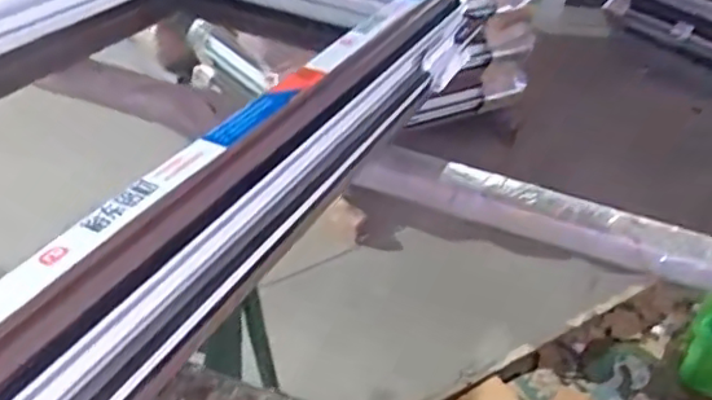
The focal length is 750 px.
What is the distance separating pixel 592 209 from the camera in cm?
75.8

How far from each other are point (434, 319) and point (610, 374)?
3.373 feet

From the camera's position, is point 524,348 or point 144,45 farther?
point 144,45

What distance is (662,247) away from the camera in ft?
2.42

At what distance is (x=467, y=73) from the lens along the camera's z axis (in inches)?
79.58

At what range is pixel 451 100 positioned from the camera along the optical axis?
2.11 metres

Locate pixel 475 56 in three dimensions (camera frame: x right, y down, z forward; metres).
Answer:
(0.326, -0.390, 2.024)

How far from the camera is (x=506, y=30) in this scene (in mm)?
1997

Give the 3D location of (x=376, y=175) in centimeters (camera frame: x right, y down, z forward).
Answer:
(2.2, -2.6, 80.0)

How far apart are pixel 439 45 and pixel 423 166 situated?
138 mm

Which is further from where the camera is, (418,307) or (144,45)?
(144,45)

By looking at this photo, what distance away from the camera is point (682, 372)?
34.37 inches

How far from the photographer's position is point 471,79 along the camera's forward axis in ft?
6.80

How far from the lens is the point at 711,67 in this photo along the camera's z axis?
245.5cm

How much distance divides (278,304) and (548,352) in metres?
1.03

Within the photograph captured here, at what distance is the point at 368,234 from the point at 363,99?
1289 millimetres

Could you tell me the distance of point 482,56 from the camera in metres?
2.03

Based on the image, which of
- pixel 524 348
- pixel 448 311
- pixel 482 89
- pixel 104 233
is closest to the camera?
pixel 104 233

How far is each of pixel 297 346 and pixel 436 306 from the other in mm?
369

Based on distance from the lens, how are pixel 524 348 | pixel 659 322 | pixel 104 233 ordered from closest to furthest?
1. pixel 104 233
2. pixel 524 348
3. pixel 659 322

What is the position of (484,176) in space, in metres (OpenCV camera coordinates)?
(0.141, -0.025, 0.813)

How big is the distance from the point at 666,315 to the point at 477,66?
120.4 centimetres

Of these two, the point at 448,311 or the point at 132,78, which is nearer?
the point at 132,78
